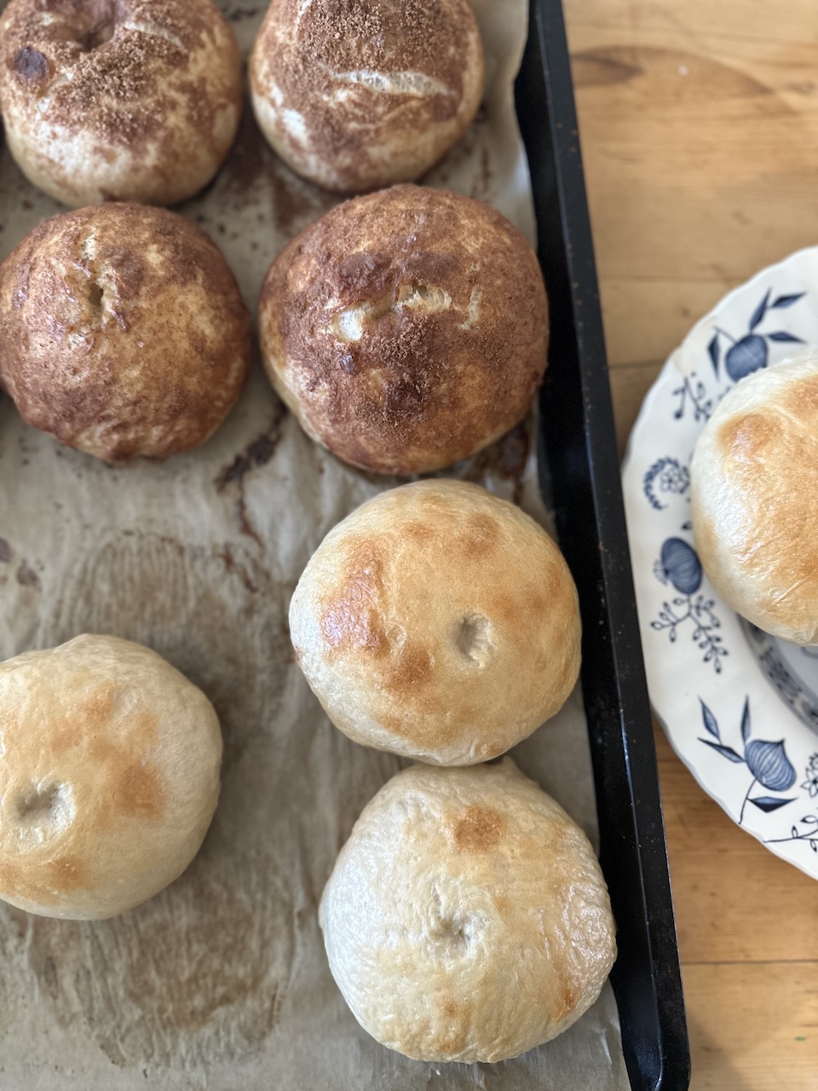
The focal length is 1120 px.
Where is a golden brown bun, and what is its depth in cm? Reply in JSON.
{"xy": [466, 915], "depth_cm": 37.5}
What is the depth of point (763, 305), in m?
0.443
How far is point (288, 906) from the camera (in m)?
0.415
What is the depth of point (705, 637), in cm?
42.3
